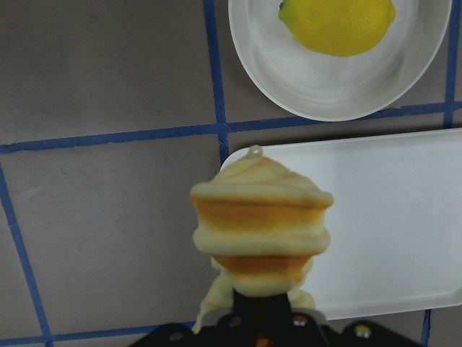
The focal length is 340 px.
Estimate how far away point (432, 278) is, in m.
0.41
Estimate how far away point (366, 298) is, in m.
0.41
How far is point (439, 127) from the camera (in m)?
0.35
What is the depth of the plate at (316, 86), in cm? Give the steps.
True size ≈ 17.7 cm
Edges: (240, 60), (431, 60)
Apparent size = 431 - 240 = 191 px
Depth = focal length · true size / apparent size = 340 · 17.7 / 191 = 31.5 cm
